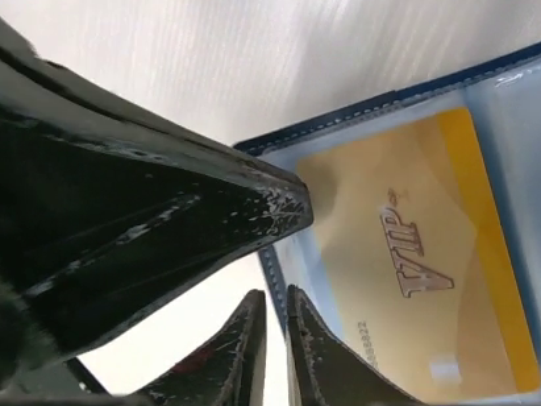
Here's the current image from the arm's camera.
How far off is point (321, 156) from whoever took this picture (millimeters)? 164 millimeters
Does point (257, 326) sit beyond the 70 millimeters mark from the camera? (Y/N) Y
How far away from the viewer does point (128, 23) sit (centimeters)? 24.0 centimeters
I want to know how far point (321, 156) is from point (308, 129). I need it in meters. 0.021 meters
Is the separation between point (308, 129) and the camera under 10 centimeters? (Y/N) N
